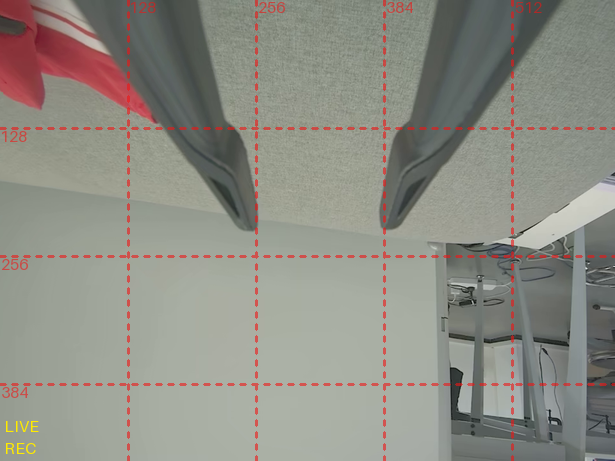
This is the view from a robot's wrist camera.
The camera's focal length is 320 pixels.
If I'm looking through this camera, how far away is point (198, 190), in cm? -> 47.9
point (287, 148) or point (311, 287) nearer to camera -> point (287, 148)
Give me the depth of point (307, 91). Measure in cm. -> 28.8
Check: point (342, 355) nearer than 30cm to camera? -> Nope.
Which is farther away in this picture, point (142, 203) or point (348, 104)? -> point (142, 203)
